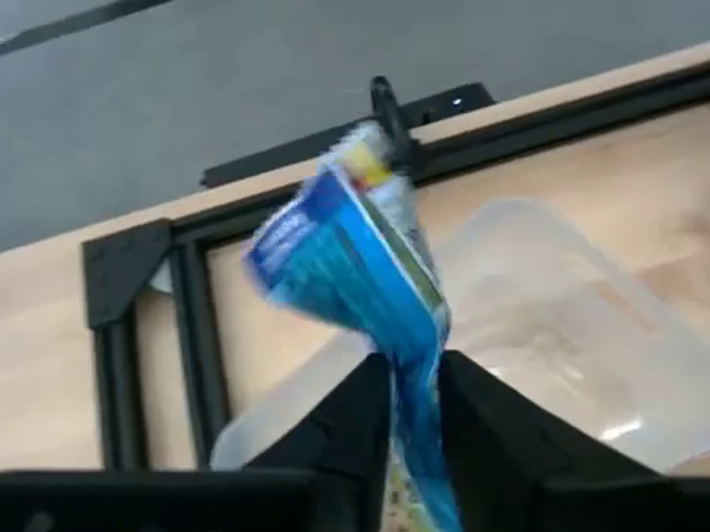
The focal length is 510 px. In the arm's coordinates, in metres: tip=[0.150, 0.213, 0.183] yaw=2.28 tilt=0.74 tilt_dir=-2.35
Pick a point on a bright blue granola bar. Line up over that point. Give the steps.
Bright blue granola bar: at (343, 252)
Going straight down, the gripper lands at: (417, 377)
Gap right in the picture ≈ -0.012 m
Gap up in the picture ≈ 0.017 m
Picture right, in the arm's axes = (cos(yaw), sin(yaw)) = (cos(2.28), sin(2.28)) = (-0.651, 0.759)
Picture up, in the arm's axes = (-sin(yaw), cos(yaw)) = (-0.759, -0.651)
Move = gap right × picture right + gap up × picture up = -0.012 × (-0.651, 0.759) + 0.017 × (-0.759, -0.651) = (-0.005, -0.020) m
New position = tip + move = (0.150, 0.213) + (-0.005, -0.020) = (0.145, 0.193) m
Length of the move = √((-0.005)² + (-0.020)²) = 0.021 m
Lined up to begin with (within 0.02 m)? 0.021 ≥ 0.02, so no
